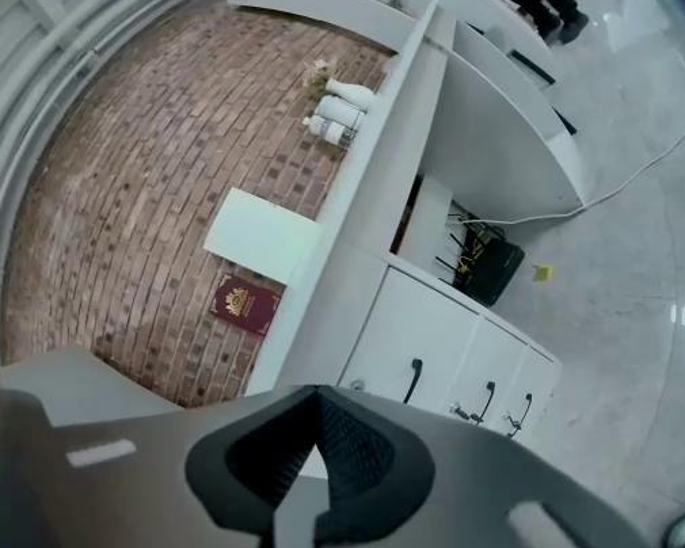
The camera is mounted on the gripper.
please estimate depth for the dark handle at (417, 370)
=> Estimated at 0.246 m.
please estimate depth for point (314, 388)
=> Estimated at 0.097 m.
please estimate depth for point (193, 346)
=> Estimated at 0.627 m.
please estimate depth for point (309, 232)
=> Estimated at 0.687 m.
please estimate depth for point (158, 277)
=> Estimated at 0.597 m.
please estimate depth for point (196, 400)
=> Estimated at 0.614 m.
